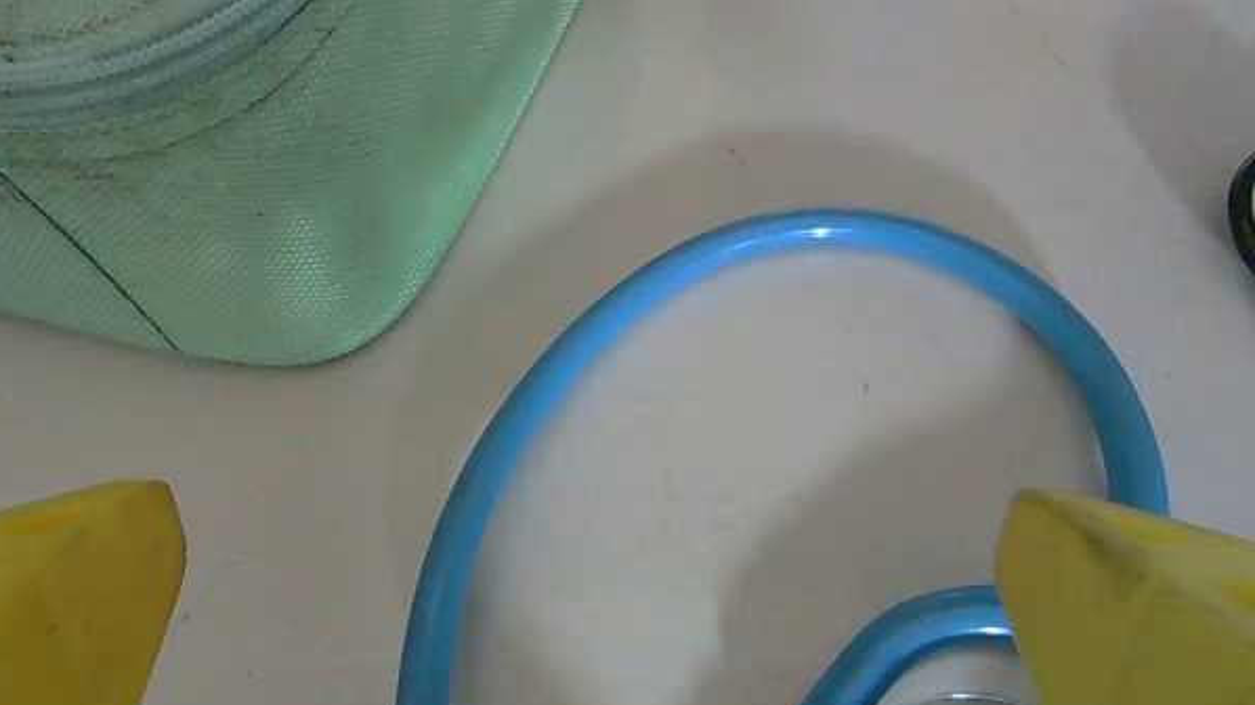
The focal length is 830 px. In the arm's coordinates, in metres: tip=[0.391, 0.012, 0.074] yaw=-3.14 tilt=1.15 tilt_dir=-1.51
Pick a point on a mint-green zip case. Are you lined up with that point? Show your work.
Mint-green zip case: at (227, 3)
Where the gripper would land, going straight down: (632, 650)
Gap right in the picture ≈ -0.051 m
Gap up in the picture ≈ 0.069 m
Picture right, in the arm's axes = (cos(yaw), sin(yaw)) = (cos(-3.14), sin(-3.14)) = (-1.000, -0.002)
Picture up, in the arm's axes = (-sin(yaw), cos(yaw)) = (0.002, -1.000)
Move = gap right × picture right + gap up × picture up = -0.051 × (-1.000, -0.002) + 0.069 × (0.002, -1.000) = (0.051, -0.069) m
New position = tip + move = (0.391, 0.012) + (0.051, -0.069) = (0.442, -0.057) m
Distance to move = √(0.051² + (-0.069)²) = 0.086 m
Lined up (within 0.02 m)? 0.086 ≥ 0.02, so no
